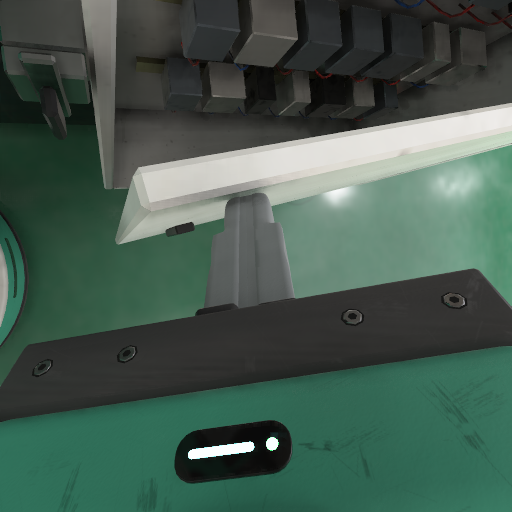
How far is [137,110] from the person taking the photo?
83.8 cm

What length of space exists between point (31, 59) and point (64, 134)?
8.1 centimetres

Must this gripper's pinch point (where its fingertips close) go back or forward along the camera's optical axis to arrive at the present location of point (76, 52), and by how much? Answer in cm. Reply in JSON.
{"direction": "forward", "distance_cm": 8.9}

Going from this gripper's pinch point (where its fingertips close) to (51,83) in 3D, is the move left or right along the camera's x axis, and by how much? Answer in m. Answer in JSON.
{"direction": "left", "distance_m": 0.142}

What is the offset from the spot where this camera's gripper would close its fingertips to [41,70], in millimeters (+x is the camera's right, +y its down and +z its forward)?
(-138, -101, 59)

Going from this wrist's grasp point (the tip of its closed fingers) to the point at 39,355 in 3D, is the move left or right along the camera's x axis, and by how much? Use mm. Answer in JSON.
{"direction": "left", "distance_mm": 50}

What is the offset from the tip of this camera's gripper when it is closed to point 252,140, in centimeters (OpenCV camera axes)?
(-0.7, -30.6, 79.5)

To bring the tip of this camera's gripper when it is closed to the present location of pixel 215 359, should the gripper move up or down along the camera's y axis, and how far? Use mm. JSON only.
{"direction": "down", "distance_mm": 42}

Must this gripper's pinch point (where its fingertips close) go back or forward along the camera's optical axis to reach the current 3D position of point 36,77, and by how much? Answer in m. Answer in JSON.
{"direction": "forward", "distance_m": 0.067}

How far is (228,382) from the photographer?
0.066m

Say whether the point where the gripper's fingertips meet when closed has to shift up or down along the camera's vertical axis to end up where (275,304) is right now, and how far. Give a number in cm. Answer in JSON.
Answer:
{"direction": "down", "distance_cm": 3.2}

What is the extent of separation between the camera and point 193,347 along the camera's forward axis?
0.074 meters

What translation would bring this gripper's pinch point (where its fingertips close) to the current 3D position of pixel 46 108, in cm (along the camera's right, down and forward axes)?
(-14.6, -8.4, 7.7)

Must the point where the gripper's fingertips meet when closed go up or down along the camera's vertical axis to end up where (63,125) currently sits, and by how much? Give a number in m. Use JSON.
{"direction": "up", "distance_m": 0.084}

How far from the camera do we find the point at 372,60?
562 mm

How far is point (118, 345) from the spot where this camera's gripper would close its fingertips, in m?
0.099

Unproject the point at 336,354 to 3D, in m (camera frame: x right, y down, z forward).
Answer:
(0.015, 0.019, 0.065)

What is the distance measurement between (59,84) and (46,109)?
0.021 meters

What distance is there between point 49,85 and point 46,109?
0.060 feet

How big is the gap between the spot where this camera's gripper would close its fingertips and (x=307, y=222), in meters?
1.170
